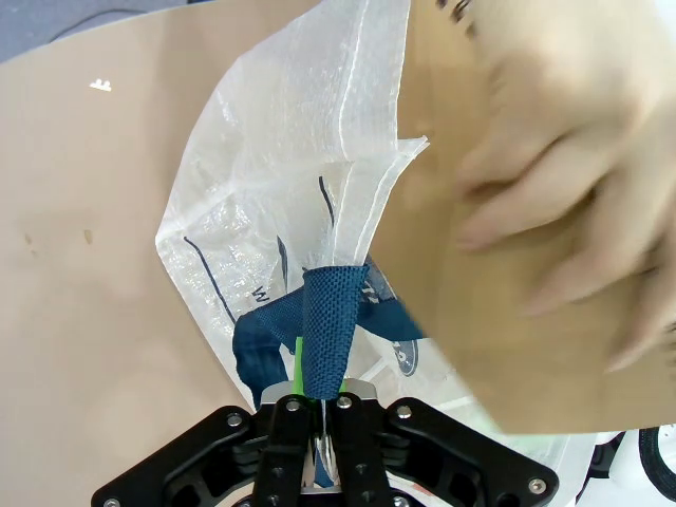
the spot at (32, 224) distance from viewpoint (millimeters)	254
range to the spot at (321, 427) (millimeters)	108
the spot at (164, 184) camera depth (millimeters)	312
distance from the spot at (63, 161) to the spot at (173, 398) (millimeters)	233
